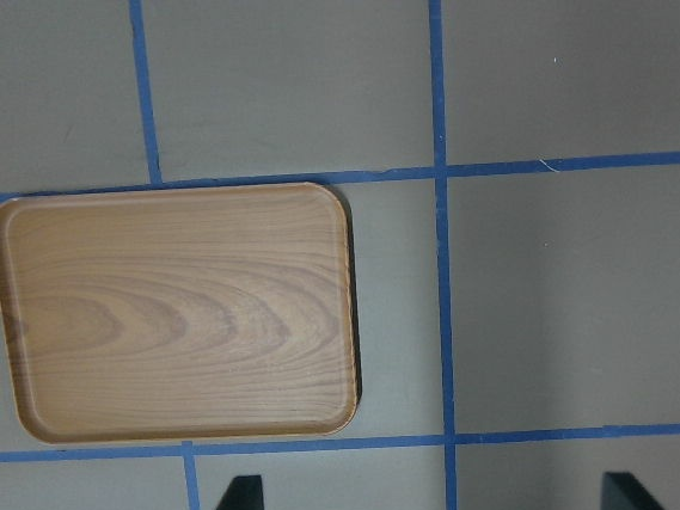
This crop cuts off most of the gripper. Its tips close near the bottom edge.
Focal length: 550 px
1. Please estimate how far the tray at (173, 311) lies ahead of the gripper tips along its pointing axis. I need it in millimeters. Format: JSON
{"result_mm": 332}
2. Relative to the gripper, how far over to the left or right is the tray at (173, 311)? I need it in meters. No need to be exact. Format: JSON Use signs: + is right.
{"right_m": -0.20}
